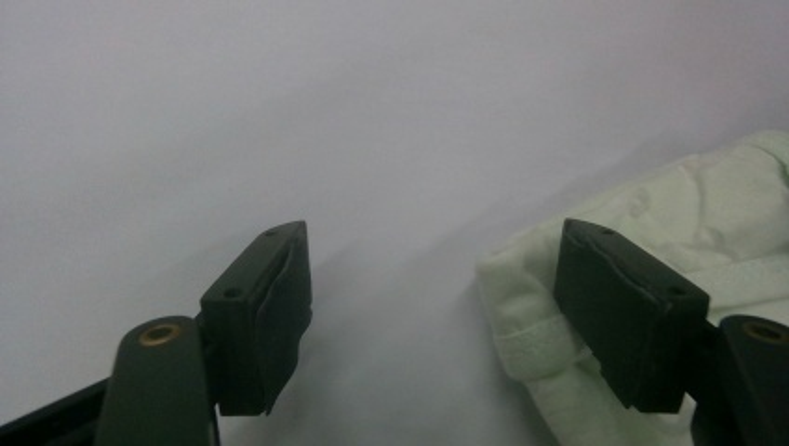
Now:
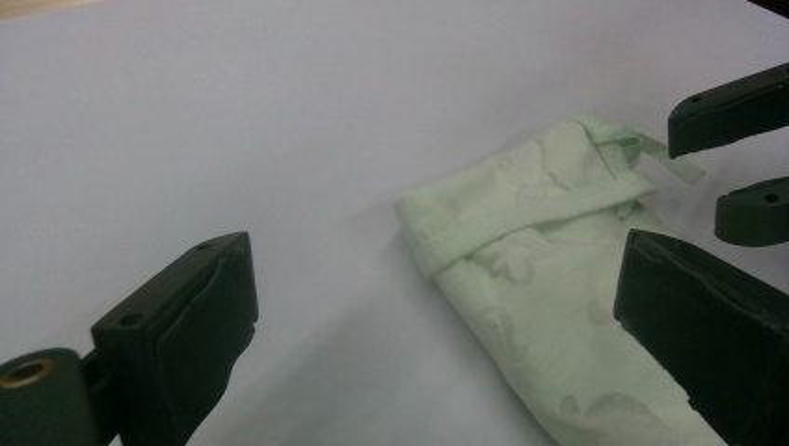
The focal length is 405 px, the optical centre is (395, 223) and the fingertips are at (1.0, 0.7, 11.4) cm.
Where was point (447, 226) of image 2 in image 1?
[550, 315]
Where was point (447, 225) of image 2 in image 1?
[553, 311]
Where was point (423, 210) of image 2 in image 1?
[517, 286]
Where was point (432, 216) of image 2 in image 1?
[530, 297]
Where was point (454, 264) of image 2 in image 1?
[557, 375]
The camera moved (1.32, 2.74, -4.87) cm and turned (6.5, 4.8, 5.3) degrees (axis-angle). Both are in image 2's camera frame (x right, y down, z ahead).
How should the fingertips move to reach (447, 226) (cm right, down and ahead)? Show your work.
Match in image 1: (550, 315)
Lens distortion: small
Corrected for the turn = (550, 315) rotated by (-6.5, -4.8, -5.3) degrees = (526, 348)
Parallax in y = 348 − 226 = 122 px
Pixels from centre = 348 − 223 = 125 px
Depth = (focal length × move down − pixels from centre × move ahead) ÷ parallax = (405 × 2.74 − 125 × (-4.87)) ÷ 122 = (1109.7 − (-608.75)) ÷ 122 = 1718.45 ÷ 122 = 14.1 cm
Right of the camera = (x − centre x) × depth ÷ focal length = (447 − 395) × 14.1 ÷ 405 = 1.8 cm
Down from the camera = (y − centre y) × depth ÷ focal length = (226 − 223) × 14.1 ÷ 405 = 0.1 cm
From the fingertips = (right, down, depth) − fingertips = (1.8, 0.1, 14.1) − (1.0, 0.7, 11.4) = (0.8, -0.6, 2.7) cm
Would the fingertips close on that exact spot? no
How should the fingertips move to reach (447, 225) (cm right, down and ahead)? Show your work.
Match in image 1: (553, 311)
Lens distortion: small
Corrected for the turn = (553, 311) rotated by (-6.5, -4.8, -5.3) degrees = (529, 343)
Parallax in y = 343 − 225 = 118 px
Pixels from centre = 343 − 223 = 120 px
Depth = (focal length × move down − pixels from centre × move ahead) ÷ parallax = (405 × 2.74 − 120 × (-4.87)) ÷ 118 = (1109.7 − (-584.4)) ÷ 118 = 1694.1 ÷ 118 = 14.4 cm
Right of the camera = (x − centre x) × depth ÷ focal length = (447 − 395) × 14.4 ÷ 405 = 1.8 cm
Down from the camera = (y − centre y) × depth ÷ focal length = (225 − 223) × 14.4 ÷ 405 = 0.1 cm
From the fingertips = (right, down, depth) − fingertips = (1.8, 0.1, 14.4) − (1.0, 0.7, 11.4) = (0.8, -0.6, 3.0) cm
Would the fingertips close on that exact spot? no
